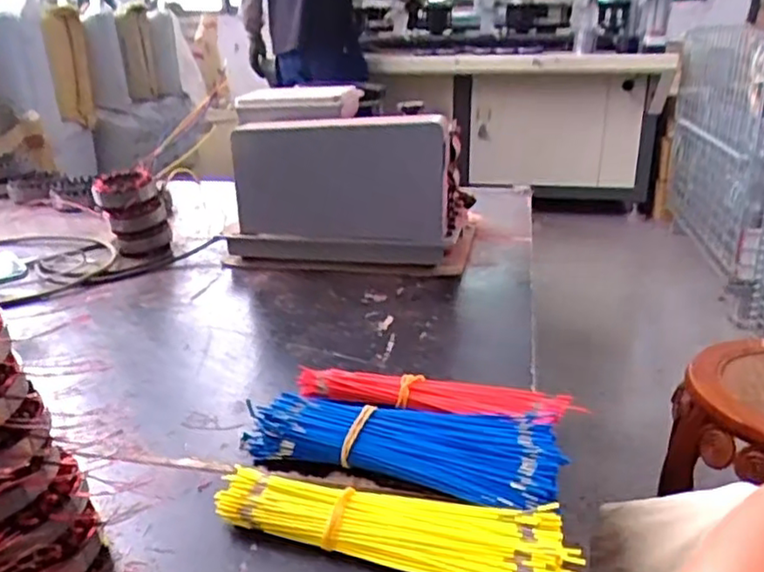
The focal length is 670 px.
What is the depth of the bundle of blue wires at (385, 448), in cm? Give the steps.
Endpoints: (242, 434), (565, 463)
True span ≈ 26.5 cm
Apparent span = √((565 - 242)² + (463 - 434)²) = 324 px
Depth = focal length · true span / apparent span = 670 · 26.5 / 324 = 54.8 cm
